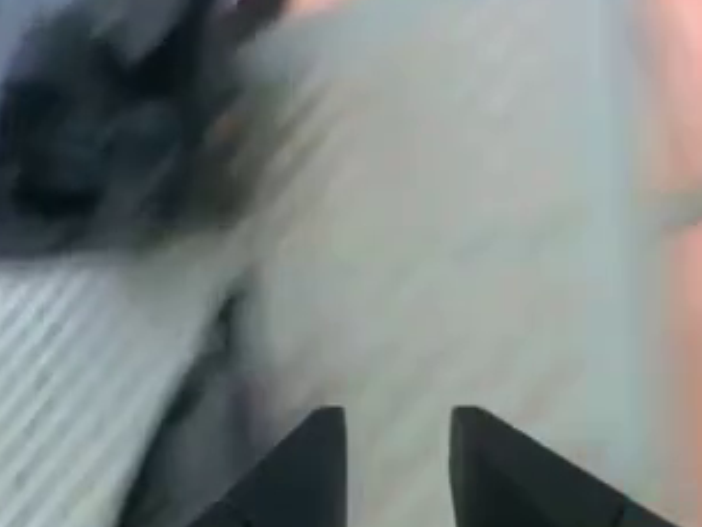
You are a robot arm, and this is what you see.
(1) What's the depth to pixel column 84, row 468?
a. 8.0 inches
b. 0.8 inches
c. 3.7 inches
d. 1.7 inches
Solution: a
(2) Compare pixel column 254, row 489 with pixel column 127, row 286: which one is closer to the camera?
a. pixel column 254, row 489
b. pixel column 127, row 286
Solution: a
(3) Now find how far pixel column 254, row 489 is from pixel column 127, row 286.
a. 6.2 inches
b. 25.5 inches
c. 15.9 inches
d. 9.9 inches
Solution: a
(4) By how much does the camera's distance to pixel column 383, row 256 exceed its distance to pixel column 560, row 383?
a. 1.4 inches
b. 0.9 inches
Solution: a
